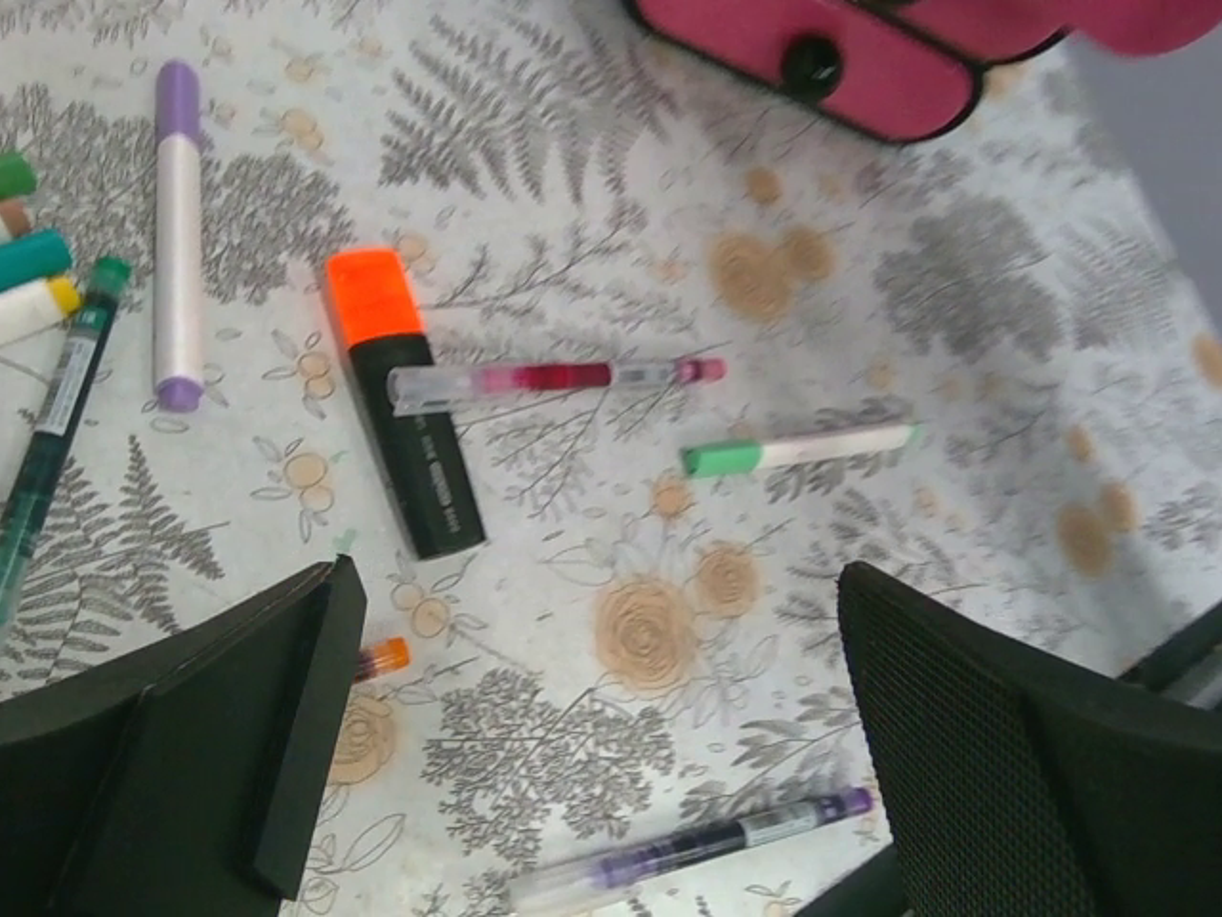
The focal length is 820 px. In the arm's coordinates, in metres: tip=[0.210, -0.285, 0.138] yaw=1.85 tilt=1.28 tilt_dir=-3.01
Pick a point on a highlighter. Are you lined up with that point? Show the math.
Highlighter: pixel (375, 316)
Where the gripper would land, going straight down: (417, 662)
Error right in the picture ≈ -0.027 m
Error up in the picture ≈ 0.108 m
Picture right, in the arm's axes = (cos(yaw), sin(yaw)) = (cos(1.85), sin(1.85)) = (-0.276, 0.961)
Picture up, in the arm's axes = (-sin(yaw), cos(yaw)) = (-0.961, -0.276)
Move = error right × picture right + error up × picture up = -0.027 × (-0.276, 0.961) + 0.108 × (-0.961, -0.276) = (-0.096, -0.056) m
New position = tip + move = (0.210, -0.285) + (-0.096, -0.056) = (0.114, -0.341) m
Distance to move = √((-0.096)² + (-0.056)²) = 0.111 m
Lined up (within 0.02 m)? 0.111 ≥ 0.02, so no
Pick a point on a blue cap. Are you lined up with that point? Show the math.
Blue cap: pixel (33, 256)
Where the gripper would land, going straight down: (417, 662)
Error right in the picture ≈ -0.124 m
Error up in the picture ≈ 0.105 m
Picture right, in the arm's axes = (cos(yaw), sin(yaw)) = (cos(1.85), sin(1.85)) = (-0.276, 0.961)
Picture up, in the arm's axes = (-sin(yaw), cos(yaw)) = (-0.961, -0.276)
Move = error right × picture right + error up × picture up = -0.124 × (-0.276, 0.961) + 0.105 × (-0.961, -0.276) = (-0.067, -0.148) m
New position = tip + move = (0.210, -0.285) + (-0.067, -0.148) = (0.143, -0.433) m
Distance to move = √((-0.067)² + (-0.148)²) = 0.162 m
Lined up (within 0.02 m)? 0.162 ≥ 0.02, so no
